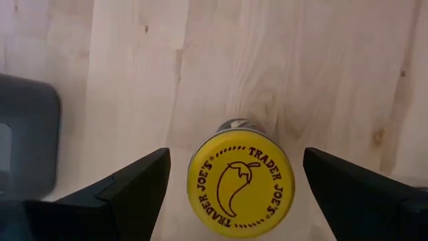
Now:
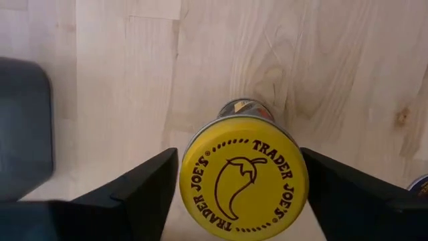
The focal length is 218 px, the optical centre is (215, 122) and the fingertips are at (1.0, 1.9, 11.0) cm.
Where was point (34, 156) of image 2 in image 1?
[38, 171]
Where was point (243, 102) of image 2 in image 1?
[238, 121]
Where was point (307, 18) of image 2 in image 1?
[293, 52]
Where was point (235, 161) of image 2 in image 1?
[234, 164]
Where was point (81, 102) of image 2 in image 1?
[88, 119]
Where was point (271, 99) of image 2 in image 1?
[263, 119]
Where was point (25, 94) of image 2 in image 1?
[38, 111]
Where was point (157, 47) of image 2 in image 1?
[162, 72]
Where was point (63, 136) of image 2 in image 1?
[67, 152]
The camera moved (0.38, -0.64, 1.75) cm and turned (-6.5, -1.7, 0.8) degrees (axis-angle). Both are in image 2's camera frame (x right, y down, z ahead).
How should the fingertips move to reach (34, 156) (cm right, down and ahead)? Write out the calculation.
In image 1: (38, 171)
Lens distortion: small
Corrected for the turn = (38, 171) rotated by (6.5, 1.7, -0.8) degrees = (52, 147)
Disparity in x = 52 − 34 = 18 px
Pixels from centre = 52 − 215 = -163 px
Depth = (focal length × move right − pixels from centre × move ahead) / disparity = (218 × 0.38 − (-163) × 1.75) / 18 = (82.84 − (-285.25)) / 18 = 368.09 / 18 = 20.4 cm
Right of the camera ≈ -17.3 cm
Down from the camera ≈ 3.3 cm
Offset = (right, down, depth) − fingertips = (-17.3, 3.3, 20.4) − (1.0, 1.9, 11.0) = (-18.3, 1.4, 9.4) cm
Between the fingers? no
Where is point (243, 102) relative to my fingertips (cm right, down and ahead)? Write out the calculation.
In image 1: (238, 121)
Lens distortion: small
Corrected for the turn = (238, 121) rotated by (6.5, 1.7, -0.8) degrees = (245, 96)
Disparity in y = 96 − 102 = -6 px, too small to triangulate
Depth ≈ 16.4 cm
Right of the camera = (x − centre x) × depth / focal length = (243 − 215) × 16.4 / 218 = 2.1 cm
Down from the camera = (y − centre y) × depth / focal length = (102 − 122) × 16.4 / 218 = -1.5 cm
Offset = (right, down, depth) − fingertips = (2.1, -1.5, 16.4) − (1.0, 1.9, 11.0) = (1.1, -3.4, 5.4) cm
Between the fingers? no
